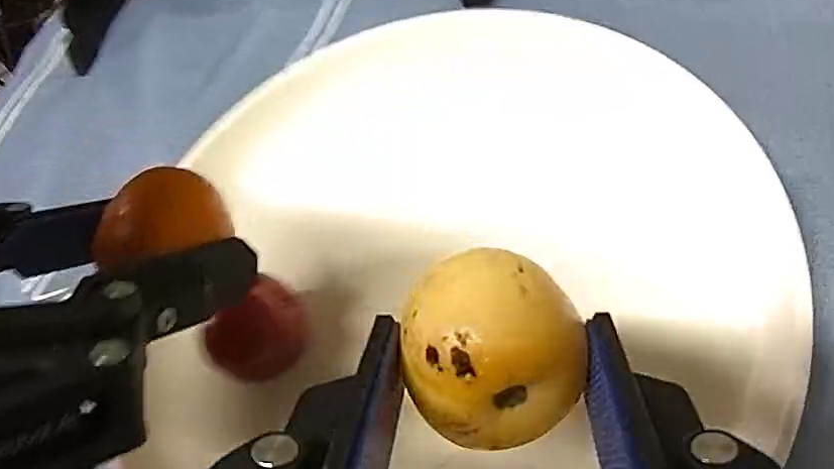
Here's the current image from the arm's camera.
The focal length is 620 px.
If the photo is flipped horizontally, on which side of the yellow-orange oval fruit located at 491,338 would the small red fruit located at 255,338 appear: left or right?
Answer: right
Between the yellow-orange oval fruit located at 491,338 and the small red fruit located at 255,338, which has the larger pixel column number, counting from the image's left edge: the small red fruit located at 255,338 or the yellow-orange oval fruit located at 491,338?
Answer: the yellow-orange oval fruit
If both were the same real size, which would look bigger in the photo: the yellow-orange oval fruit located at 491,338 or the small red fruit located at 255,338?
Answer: the yellow-orange oval fruit
